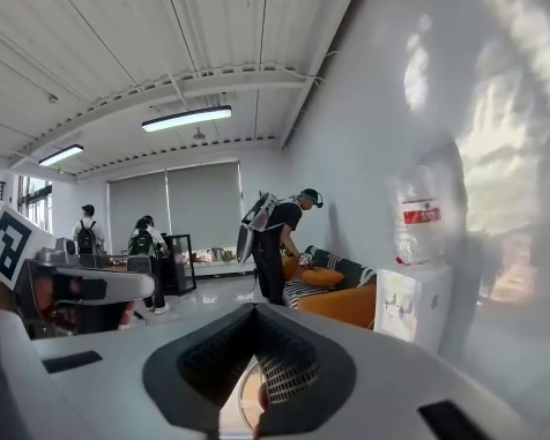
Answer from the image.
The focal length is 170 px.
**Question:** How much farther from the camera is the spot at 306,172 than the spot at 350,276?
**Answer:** 3.7 feet

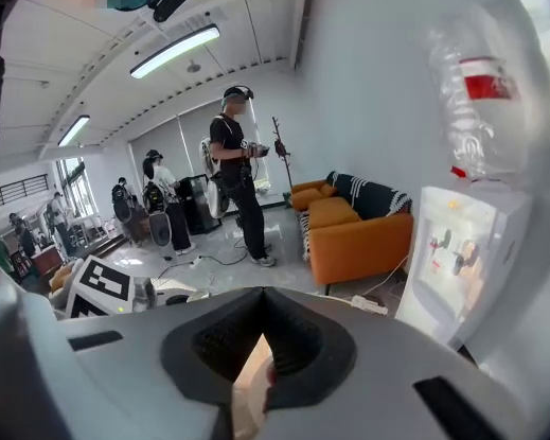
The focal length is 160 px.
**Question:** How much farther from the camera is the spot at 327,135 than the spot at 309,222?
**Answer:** 2.7 feet

